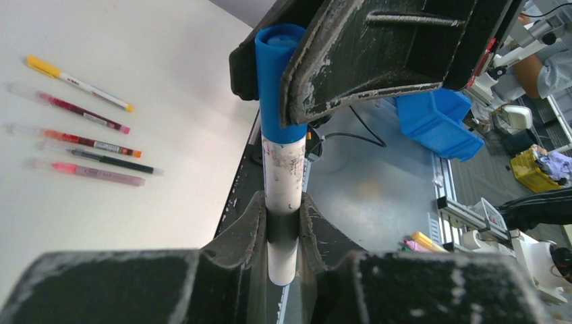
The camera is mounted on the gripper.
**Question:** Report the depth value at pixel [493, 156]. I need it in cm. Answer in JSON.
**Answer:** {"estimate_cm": 312.2}

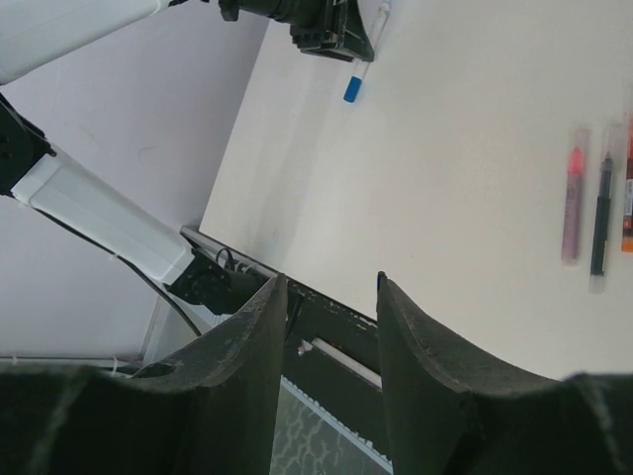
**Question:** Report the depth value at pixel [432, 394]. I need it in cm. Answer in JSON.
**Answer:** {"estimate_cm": 6.4}

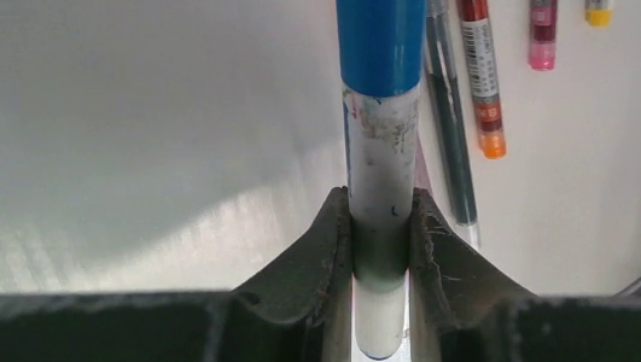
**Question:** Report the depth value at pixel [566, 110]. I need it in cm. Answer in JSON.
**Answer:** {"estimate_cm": 22.5}

